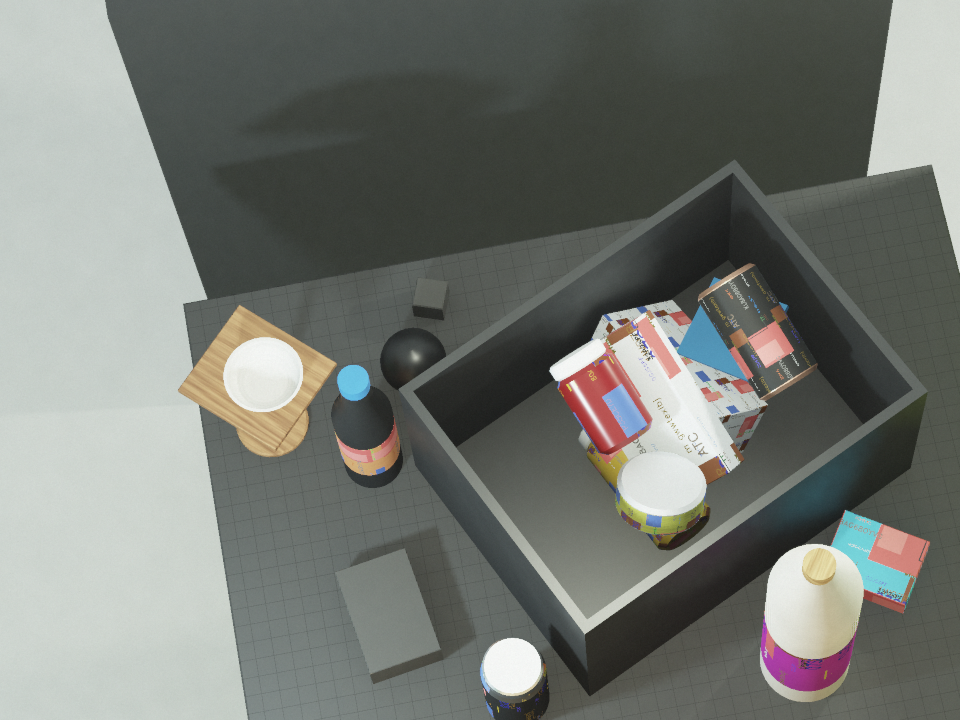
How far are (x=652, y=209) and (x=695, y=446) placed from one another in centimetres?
83.1

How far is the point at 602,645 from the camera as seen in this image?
9.696 feet

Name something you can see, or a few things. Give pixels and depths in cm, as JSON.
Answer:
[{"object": "bowl", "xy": [263, 374], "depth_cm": 307.7}]

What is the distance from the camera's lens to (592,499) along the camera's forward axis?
315.7cm

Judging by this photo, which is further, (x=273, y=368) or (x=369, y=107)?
(x=369, y=107)

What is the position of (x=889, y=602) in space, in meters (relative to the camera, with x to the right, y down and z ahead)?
(0.403, 0.239, 3.084)

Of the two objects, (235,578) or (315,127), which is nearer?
(235,578)

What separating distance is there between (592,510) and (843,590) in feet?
1.273

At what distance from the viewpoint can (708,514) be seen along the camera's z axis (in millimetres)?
3100

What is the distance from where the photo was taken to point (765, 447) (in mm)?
3167

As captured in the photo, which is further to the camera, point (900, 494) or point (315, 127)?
point (315, 127)

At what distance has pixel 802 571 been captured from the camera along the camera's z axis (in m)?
2.811

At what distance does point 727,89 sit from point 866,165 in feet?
1.089

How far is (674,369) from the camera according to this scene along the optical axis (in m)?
3.004

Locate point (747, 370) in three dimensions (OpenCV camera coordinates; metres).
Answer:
(0.259, 0.010, 3.037)

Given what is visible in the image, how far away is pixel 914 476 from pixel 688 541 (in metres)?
0.238

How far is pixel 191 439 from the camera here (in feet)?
13.507

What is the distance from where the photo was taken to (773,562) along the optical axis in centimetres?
311.4
